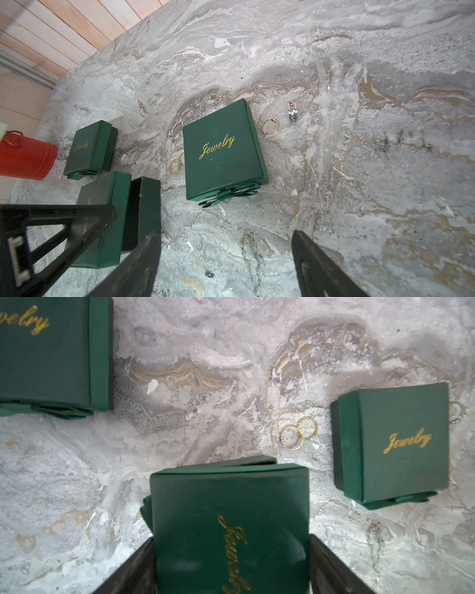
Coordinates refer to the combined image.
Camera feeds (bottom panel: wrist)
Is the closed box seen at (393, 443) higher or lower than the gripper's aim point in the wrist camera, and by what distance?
32mm up
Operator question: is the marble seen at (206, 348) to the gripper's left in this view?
yes
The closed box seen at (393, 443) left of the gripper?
no
